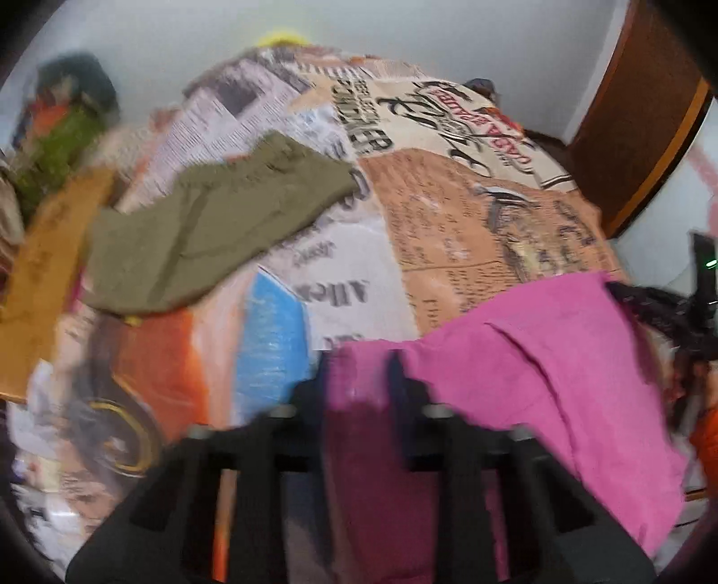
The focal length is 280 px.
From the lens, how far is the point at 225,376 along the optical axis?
149 millimetres

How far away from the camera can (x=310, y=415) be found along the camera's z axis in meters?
0.080

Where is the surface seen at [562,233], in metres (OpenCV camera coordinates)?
(0.250, -0.069, 0.269)

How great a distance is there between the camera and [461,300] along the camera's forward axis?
0.172 meters

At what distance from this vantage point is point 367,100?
0.414 m

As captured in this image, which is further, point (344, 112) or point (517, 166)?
point (344, 112)

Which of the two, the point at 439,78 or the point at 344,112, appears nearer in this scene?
the point at 344,112

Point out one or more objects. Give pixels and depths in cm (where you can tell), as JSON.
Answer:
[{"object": "newspaper-print cover", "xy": [449, 216], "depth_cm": 20.7}, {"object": "wooden board", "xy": [41, 279]}, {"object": "wooden door", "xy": [637, 135]}, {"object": "pink pants", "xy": [548, 360], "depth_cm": 11.0}]

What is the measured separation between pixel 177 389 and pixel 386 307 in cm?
17.6

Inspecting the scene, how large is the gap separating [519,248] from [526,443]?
7.87 inches

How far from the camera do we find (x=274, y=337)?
5.74 inches

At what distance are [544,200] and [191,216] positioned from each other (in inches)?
16.85

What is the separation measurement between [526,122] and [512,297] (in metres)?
2.085

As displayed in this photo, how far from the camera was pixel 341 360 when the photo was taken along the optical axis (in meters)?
0.121

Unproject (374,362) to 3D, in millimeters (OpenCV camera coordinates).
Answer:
(6, 32, 119)

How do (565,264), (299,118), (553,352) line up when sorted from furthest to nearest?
1. (299,118)
2. (565,264)
3. (553,352)

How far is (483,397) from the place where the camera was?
0.106 metres

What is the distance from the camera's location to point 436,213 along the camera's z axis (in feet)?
0.680
